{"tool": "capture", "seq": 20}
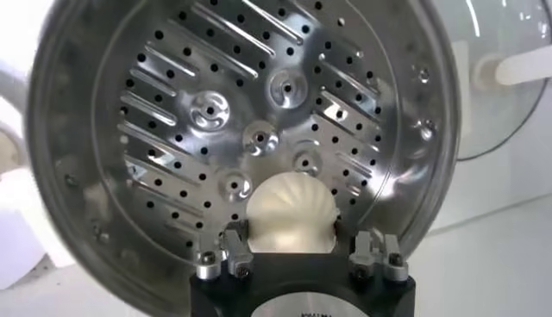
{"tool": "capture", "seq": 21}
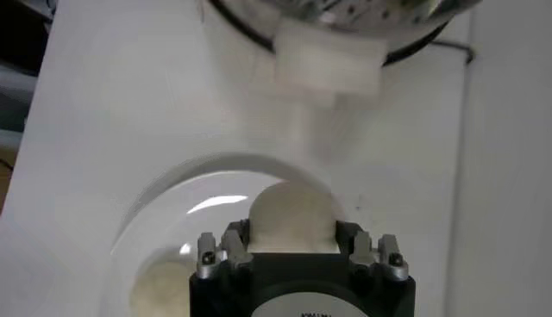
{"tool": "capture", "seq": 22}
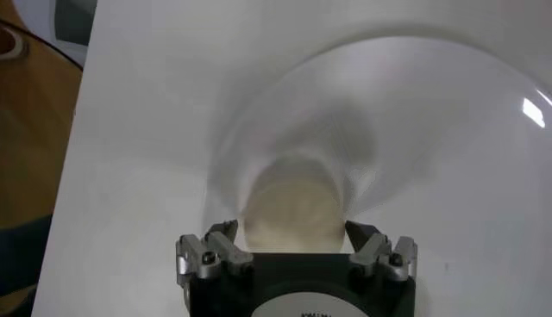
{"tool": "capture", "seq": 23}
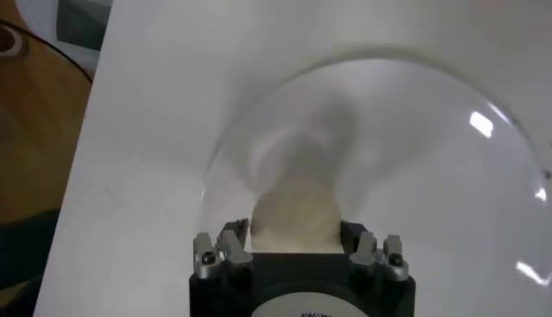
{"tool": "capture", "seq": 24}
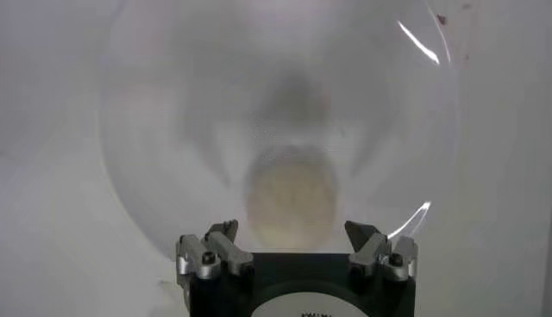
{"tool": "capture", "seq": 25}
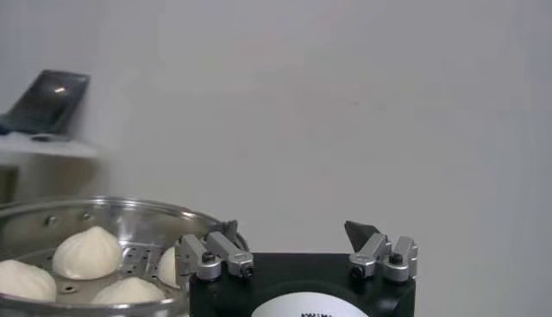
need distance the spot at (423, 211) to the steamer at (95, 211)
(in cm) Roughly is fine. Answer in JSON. {"estimate_cm": 51}
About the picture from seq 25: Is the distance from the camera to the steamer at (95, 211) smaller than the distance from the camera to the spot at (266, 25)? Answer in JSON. {"estimate": true}
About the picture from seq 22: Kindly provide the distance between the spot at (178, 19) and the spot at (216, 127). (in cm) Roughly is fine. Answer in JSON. {"estimate_cm": 10}
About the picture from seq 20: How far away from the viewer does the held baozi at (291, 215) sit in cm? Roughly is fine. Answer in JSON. {"estimate_cm": 22}
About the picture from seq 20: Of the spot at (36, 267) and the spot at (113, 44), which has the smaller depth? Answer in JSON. {"estimate": "spot at (113, 44)"}
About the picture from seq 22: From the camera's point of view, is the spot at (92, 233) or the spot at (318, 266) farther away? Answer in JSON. {"estimate": "spot at (92, 233)"}
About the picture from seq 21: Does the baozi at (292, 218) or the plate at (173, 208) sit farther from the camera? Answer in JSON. {"estimate": "plate"}
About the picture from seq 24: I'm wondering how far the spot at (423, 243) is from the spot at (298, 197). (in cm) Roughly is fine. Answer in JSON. {"estimate_cm": 15}
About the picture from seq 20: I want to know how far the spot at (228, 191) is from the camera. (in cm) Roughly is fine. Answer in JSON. {"estimate_cm": 27}
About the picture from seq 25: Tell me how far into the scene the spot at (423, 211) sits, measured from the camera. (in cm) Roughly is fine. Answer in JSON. {"estimate_cm": 44}
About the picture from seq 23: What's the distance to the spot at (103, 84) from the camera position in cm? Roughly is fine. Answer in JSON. {"estimate_cm": 27}
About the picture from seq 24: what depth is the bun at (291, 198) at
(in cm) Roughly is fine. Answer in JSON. {"estimate_cm": 28}
